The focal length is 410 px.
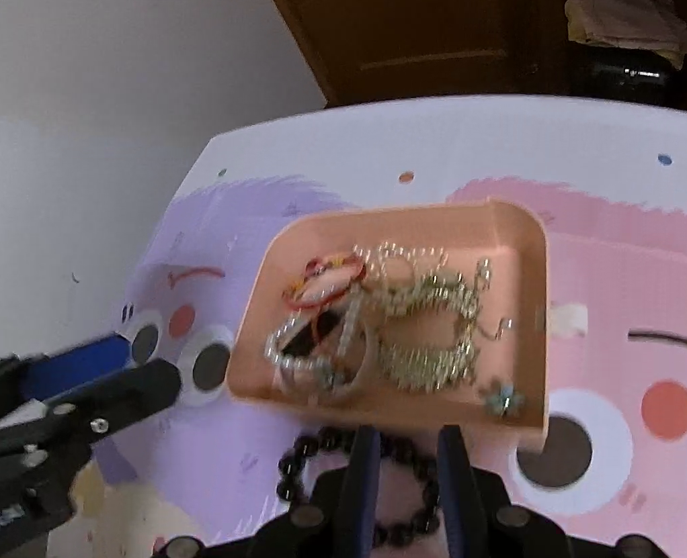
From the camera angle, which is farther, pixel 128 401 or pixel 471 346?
pixel 471 346

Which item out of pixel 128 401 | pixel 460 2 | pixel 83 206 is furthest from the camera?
pixel 460 2

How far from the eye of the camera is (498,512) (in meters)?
0.07

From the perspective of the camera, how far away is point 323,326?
25.0 centimetres

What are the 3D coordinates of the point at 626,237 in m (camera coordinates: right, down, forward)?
(0.182, -0.033, 0.223)

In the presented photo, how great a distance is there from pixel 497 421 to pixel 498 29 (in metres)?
1.33

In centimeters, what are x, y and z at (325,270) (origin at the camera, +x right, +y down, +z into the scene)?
(-1.3, -0.6, 29.8)

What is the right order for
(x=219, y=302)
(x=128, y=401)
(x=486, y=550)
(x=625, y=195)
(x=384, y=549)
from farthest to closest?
(x=219, y=302)
(x=625, y=195)
(x=384, y=549)
(x=128, y=401)
(x=486, y=550)

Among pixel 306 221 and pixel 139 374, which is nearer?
pixel 139 374

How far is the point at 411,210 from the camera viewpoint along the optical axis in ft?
0.80

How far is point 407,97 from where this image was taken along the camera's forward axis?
145.5 cm

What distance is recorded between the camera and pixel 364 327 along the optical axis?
0.777 feet

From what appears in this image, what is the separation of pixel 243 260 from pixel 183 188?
192 mm

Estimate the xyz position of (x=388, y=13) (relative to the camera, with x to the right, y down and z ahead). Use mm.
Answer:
(111, -902, 1174)

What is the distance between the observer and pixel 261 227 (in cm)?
36.3

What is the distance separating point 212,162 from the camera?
1.557 feet

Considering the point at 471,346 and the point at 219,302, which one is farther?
the point at 219,302

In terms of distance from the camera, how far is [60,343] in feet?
2.42

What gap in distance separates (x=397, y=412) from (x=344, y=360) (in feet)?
0.14

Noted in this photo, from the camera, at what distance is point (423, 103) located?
373 mm

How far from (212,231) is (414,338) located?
24.5 centimetres

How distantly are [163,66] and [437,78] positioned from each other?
92.4 centimetres

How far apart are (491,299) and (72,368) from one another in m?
0.23
